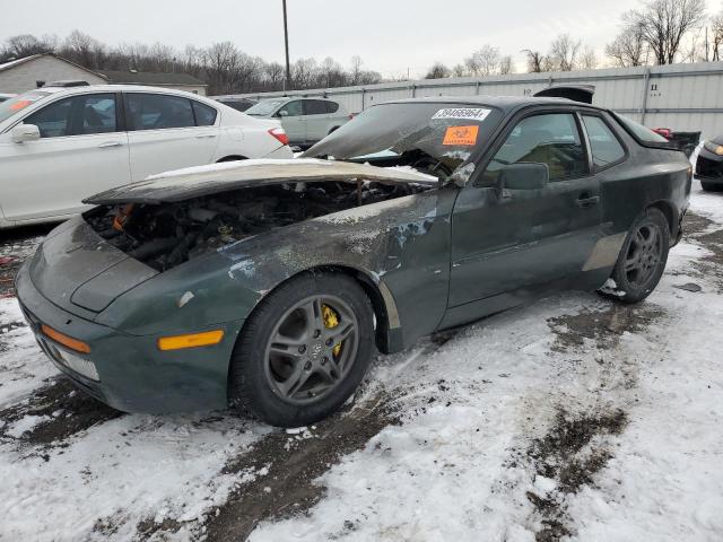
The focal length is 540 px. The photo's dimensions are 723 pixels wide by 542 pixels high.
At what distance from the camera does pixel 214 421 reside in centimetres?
245

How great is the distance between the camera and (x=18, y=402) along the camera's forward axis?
8.53 feet

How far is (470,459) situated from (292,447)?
0.74m

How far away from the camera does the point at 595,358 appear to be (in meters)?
3.11

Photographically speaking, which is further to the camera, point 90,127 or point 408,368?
point 90,127

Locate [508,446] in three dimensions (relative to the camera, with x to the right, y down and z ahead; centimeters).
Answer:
(62, 74, 227)

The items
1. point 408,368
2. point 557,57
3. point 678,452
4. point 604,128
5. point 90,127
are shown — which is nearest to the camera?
point 678,452

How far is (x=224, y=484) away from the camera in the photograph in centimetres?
205

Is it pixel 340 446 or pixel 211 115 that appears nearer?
pixel 340 446

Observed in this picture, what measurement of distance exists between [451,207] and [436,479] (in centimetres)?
129

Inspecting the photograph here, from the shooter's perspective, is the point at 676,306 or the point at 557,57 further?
the point at 557,57

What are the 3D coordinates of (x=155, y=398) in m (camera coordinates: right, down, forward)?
(-0.78, 0.48, 2.05)

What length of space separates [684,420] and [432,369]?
119cm

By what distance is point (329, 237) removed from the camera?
2332 mm

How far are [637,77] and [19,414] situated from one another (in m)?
18.1

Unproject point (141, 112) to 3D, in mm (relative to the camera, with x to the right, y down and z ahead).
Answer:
(-2334, -1686, 5730)

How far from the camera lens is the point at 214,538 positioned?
1.80 m

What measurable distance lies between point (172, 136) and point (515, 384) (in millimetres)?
4649

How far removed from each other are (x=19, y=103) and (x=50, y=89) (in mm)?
368

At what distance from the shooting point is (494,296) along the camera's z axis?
298 centimetres

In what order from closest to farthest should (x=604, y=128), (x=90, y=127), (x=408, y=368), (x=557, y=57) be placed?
(x=408, y=368) < (x=604, y=128) < (x=90, y=127) < (x=557, y=57)

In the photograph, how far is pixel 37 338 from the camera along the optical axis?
2328mm

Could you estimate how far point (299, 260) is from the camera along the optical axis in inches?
87.1
